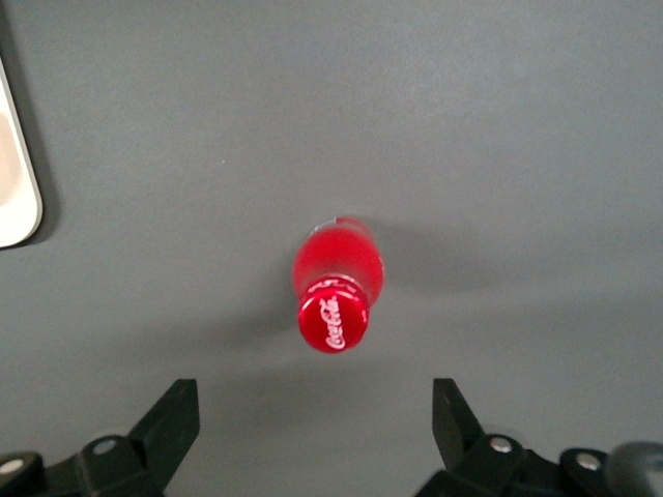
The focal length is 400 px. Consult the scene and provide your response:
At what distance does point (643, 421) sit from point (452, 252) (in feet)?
0.760

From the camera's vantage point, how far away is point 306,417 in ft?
1.138

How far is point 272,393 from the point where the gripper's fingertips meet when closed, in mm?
207

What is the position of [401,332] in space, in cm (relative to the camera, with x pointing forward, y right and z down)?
(33.5, 5.5, 7.0)

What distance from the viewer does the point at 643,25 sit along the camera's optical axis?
0.973 feet

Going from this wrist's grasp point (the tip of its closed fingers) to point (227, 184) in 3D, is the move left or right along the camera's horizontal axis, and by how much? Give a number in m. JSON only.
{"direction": "left", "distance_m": 0.076}

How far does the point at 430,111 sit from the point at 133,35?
23.2 cm

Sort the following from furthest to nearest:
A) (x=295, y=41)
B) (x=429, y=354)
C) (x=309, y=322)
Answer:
(x=429, y=354), (x=295, y=41), (x=309, y=322)

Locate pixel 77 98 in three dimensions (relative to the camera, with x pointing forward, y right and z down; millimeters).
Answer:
(305, -200, -116)

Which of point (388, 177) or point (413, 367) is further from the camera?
point (413, 367)

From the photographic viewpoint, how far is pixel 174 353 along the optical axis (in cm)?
33.8

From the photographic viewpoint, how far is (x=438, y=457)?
35.3cm

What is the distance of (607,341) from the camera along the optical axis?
336 mm

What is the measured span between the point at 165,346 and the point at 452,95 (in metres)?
0.310

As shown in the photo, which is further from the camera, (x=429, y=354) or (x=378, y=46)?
(x=429, y=354)

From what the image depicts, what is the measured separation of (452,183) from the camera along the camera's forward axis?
0.315 meters

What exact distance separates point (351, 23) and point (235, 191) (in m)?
0.154

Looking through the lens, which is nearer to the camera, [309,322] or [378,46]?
[309,322]

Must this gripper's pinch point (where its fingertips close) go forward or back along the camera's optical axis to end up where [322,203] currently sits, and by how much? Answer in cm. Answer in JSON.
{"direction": "forward", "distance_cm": 16.3}

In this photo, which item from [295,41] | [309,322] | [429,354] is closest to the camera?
[309,322]

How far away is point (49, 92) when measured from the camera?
0.999ft

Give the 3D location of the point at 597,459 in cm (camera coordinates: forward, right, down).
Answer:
(8.6, 5.7, 4.6)

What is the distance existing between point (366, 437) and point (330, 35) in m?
0.332

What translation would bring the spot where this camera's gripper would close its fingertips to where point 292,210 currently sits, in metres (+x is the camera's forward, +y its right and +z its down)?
(0.164, -0.025, -0.084)

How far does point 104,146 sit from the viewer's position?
1.020 ft

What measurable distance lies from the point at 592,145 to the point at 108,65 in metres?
0.379

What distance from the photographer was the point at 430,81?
303mm
